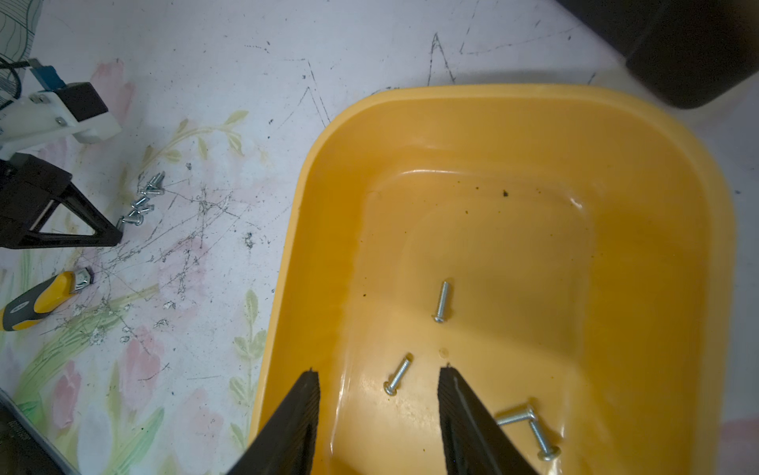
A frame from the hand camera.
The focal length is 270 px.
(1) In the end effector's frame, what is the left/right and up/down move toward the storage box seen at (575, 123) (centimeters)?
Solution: right: 8.1, then up: 7.6
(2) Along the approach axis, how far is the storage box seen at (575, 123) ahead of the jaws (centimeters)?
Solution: 5.4
